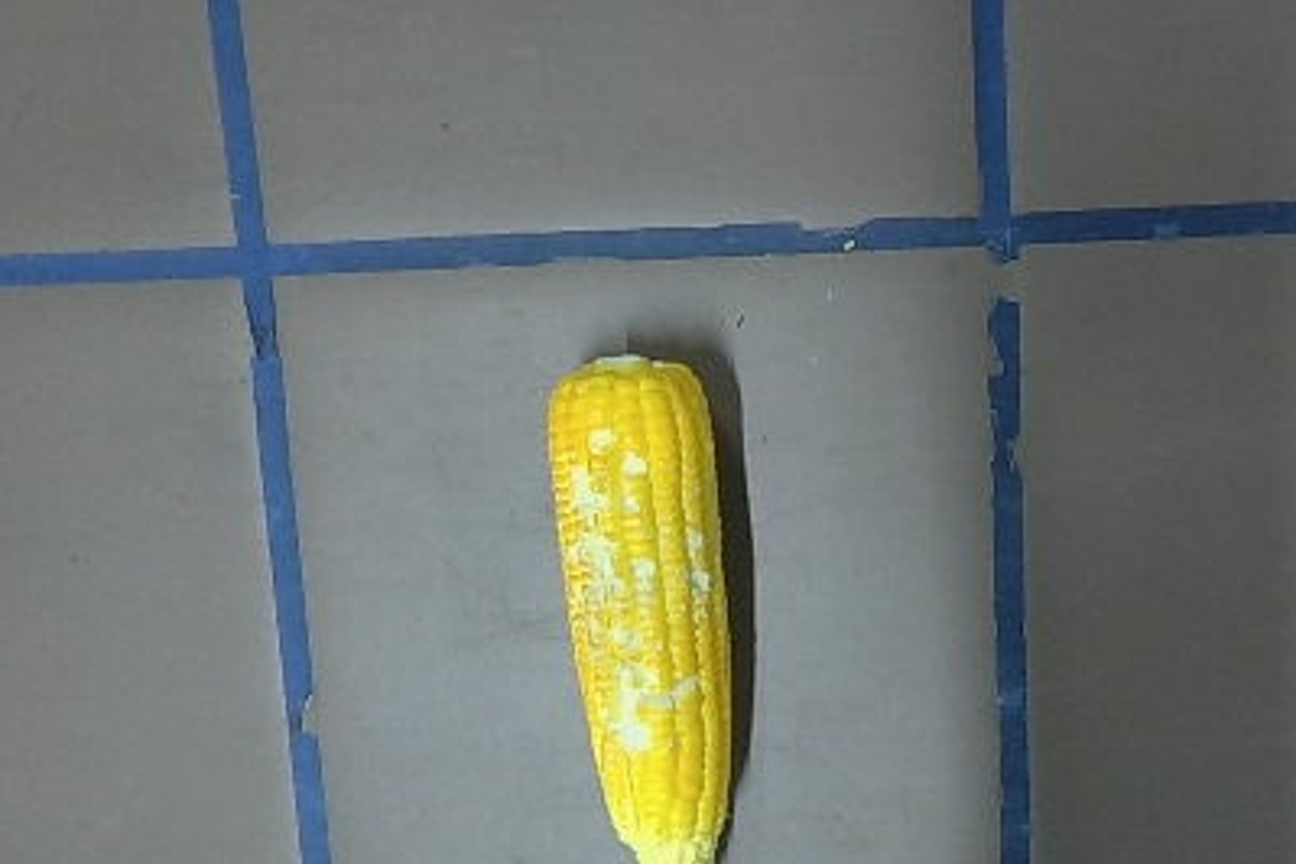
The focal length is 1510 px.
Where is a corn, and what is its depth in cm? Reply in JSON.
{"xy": [635, 469], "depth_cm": 44.4}
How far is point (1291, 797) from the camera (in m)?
0.510
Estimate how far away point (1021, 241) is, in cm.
47.8
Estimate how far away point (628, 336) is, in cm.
48.7
